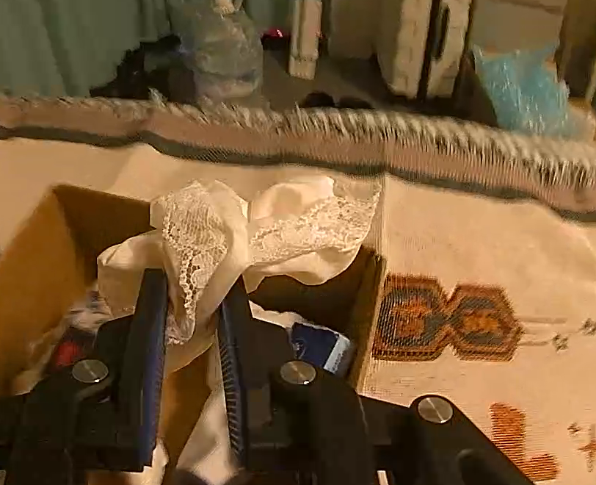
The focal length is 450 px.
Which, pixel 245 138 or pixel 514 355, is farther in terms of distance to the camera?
pixel 245 138

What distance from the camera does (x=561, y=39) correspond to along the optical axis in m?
1.563

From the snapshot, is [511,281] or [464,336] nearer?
[464,336]

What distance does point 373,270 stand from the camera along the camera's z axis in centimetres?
25.2

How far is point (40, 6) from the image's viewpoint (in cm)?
112.6

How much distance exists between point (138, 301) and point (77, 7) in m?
1.675

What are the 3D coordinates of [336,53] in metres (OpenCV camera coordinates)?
(0.207, -0.862, 1.982)

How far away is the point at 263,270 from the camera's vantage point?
0.125 m

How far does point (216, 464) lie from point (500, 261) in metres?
0.290

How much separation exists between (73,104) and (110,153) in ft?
0.364

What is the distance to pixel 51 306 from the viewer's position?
11.61 inches

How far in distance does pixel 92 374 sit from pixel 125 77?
186.3 cm

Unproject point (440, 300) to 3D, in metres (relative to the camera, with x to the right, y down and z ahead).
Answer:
(0.117, 0.050, 0.358)

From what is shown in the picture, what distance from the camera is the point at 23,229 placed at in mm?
250

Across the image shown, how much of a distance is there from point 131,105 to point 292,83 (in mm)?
1447

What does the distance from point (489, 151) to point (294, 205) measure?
40.3 centimetres

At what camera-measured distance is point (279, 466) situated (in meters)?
0.076

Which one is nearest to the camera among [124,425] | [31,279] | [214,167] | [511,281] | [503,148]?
[124,425]

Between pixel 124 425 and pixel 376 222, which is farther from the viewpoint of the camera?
pixel 376 222

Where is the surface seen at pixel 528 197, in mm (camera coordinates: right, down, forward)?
(246, -36, 431)

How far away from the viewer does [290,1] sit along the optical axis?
73.09 inches

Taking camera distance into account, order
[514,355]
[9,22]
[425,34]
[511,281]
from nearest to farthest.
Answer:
1. [514,355]
2. [511,281]
3. [9,22]
4. [425,34]

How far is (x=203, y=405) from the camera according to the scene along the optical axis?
0.952ft
